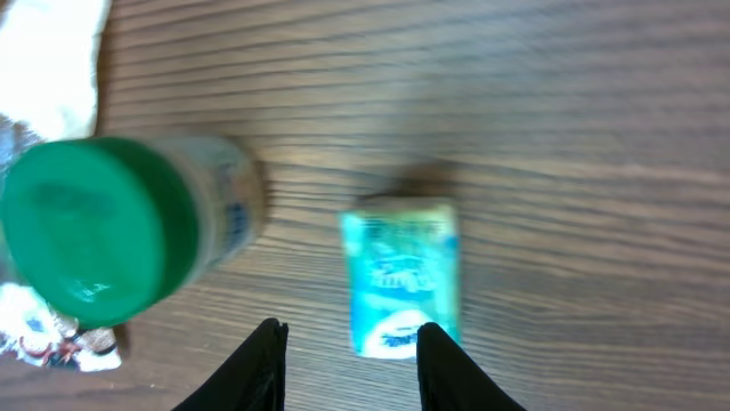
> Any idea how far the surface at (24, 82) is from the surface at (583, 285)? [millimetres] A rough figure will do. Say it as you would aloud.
Two hundred ninety-one millimetres.
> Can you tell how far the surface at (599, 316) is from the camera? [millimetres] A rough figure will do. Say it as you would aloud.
One hundred seventy-eight millimetres.
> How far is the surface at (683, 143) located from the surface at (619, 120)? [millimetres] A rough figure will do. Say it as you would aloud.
Twenty-seven millimetres.
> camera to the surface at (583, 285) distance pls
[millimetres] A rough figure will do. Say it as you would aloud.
One hundred seventy-six millimetres.
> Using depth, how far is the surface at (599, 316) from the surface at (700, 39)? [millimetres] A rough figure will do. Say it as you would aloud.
One hundred twenty-six millimetres.
